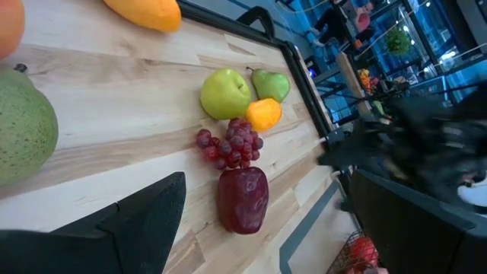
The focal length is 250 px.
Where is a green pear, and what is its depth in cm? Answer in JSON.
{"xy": [271, 82], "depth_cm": 50.5}
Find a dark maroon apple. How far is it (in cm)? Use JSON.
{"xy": [242, 199], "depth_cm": 29.6}
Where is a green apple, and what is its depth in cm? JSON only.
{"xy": [225, 96], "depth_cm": 35.5}
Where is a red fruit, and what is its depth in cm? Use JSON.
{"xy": [256, 154], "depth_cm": 37.1}
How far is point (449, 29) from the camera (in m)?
3.571
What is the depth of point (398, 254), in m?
0.078
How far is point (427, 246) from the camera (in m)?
0.067
